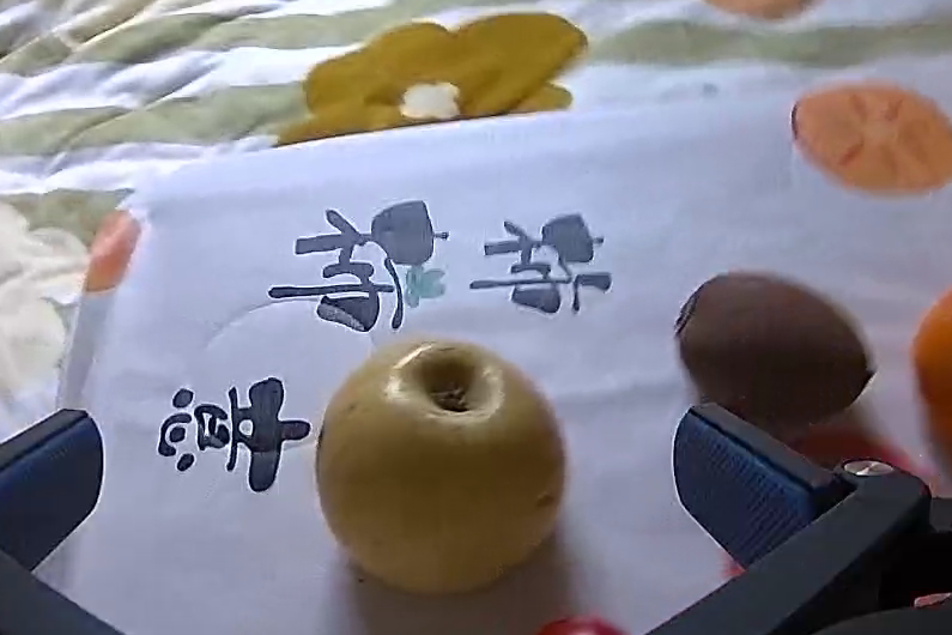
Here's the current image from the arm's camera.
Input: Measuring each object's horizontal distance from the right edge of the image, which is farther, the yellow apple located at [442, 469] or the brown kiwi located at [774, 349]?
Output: the yellow apple
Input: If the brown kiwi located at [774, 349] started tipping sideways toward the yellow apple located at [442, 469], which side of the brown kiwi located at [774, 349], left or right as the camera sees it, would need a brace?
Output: left
